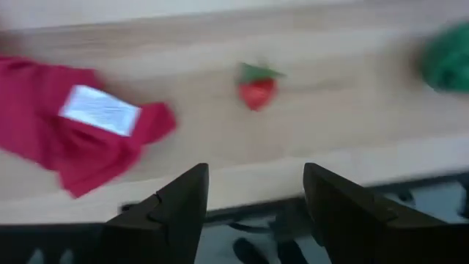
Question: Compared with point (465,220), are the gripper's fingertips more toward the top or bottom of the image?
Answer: The gripper's fingertips are closer to the top edge than point (465,220).

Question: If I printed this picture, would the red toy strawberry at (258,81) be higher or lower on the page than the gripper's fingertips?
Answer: In the picture, the red toy strawberry at (258,81) appears higher than the gripper's fingertips.

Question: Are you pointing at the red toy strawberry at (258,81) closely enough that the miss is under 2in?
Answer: Yes.

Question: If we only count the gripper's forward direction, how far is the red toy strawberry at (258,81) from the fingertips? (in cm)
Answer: Around 9.4cm forward.

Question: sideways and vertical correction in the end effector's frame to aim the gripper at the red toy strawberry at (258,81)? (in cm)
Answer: It's 0.7cm right and 3.1cm up in the gripper's frame.

